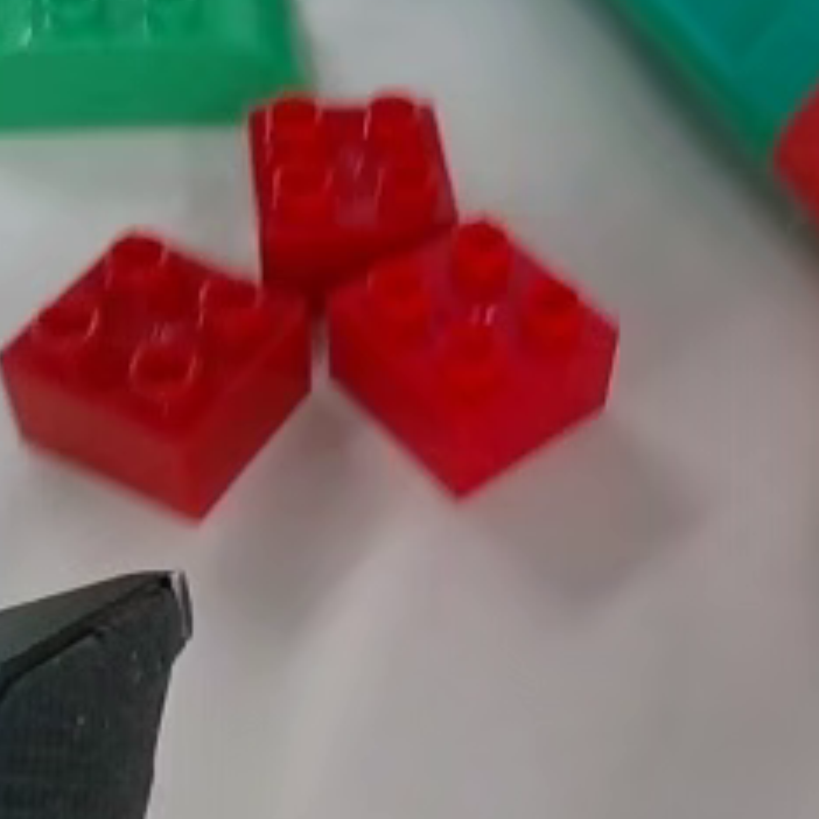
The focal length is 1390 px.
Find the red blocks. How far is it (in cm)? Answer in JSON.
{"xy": [288, 316], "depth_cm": 20.2}
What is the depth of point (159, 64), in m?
0.239
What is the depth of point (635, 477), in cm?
21.2
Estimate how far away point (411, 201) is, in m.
0.216
